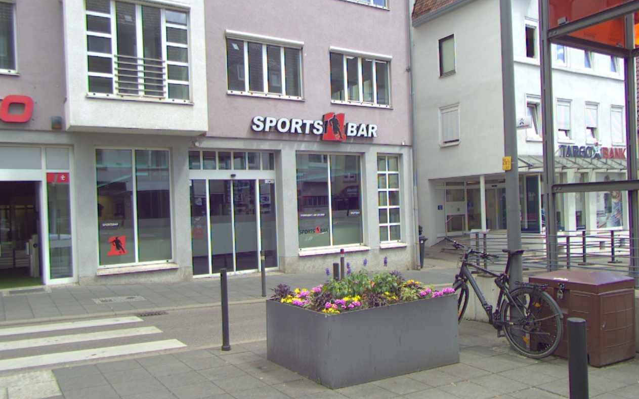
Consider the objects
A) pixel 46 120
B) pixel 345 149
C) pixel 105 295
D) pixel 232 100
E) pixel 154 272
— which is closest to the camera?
pixel 105 295

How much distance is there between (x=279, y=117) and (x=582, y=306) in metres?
9.81

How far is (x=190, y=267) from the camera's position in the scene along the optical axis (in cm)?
1227

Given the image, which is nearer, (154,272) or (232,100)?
(154,272)

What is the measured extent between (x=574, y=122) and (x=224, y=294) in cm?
1820

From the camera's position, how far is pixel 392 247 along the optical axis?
1598 cm

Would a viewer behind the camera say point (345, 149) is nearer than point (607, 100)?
Yes

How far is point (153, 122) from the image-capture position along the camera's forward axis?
1098 cm

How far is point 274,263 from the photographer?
45.8 ft

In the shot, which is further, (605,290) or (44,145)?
(44,145)

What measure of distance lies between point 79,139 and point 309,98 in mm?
6369

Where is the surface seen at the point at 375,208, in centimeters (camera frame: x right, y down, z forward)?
(170, 26, 1567)

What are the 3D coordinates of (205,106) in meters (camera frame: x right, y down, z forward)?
(-2.91, -2.26, 12.48)

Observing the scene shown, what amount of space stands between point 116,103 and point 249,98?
3.71 meters

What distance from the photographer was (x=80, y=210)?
10815 millimetres

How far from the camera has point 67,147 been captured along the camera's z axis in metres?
10.9

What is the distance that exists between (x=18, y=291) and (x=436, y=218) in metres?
17.8

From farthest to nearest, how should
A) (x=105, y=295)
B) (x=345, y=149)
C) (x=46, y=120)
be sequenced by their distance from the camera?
(x=345, y=149) → (x=46, y=120) → (x=105, y=295)

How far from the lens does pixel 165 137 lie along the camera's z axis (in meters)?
11.9

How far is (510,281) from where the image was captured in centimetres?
568

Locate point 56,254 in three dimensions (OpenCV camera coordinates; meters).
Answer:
(-6.38, 1.29, 11.66)

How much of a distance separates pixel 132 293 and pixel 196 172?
4.02 metres

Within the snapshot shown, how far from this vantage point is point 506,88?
5.70 m
